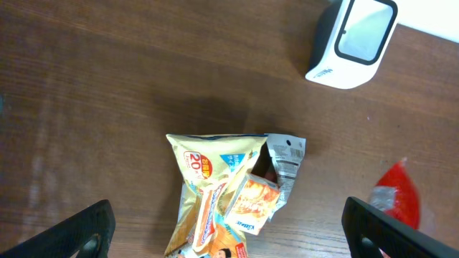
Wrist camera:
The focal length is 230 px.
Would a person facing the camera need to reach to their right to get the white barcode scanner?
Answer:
no
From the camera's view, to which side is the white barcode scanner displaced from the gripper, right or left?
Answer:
right
